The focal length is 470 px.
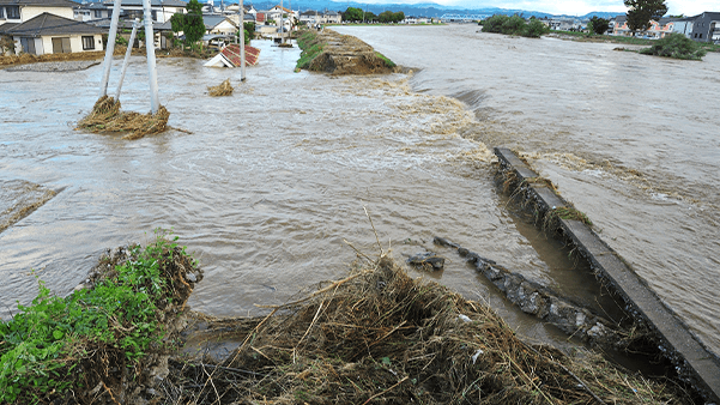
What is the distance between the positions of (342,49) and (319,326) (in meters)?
34.6

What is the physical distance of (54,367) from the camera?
2894 millimetres

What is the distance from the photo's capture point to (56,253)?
6686mm

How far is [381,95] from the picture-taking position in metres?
22.7

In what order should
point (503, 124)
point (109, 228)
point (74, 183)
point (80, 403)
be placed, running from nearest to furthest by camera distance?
point (80, 403), point (109, 228), point (74, 183), point (503, 124)

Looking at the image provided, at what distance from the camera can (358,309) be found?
4.44m

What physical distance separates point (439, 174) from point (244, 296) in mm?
6472

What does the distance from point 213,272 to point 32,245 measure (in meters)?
3.06

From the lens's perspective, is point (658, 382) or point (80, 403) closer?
point (80, 403)

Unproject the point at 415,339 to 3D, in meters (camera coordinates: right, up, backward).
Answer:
(0.46, -1.18, -4.16)

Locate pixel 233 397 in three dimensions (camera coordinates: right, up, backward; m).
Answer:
(-1.07, -1.63, -3.89)

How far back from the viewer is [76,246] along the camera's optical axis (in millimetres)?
6939

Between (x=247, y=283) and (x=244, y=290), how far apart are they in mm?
194

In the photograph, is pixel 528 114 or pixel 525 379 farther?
pixel 528 114

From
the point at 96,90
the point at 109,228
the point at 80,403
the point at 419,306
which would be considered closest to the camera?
the point at 80,403

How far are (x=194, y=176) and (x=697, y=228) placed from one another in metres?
9.79

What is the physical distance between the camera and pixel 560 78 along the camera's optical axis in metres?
28.8

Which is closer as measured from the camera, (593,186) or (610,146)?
(593,186)

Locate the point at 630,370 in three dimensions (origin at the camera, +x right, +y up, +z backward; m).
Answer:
(2.64, -1.66, -4.96)

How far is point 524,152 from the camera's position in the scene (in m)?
13.0

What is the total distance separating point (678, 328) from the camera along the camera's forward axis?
5168 mm

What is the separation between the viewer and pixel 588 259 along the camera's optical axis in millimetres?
6817

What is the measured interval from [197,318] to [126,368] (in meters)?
1.68
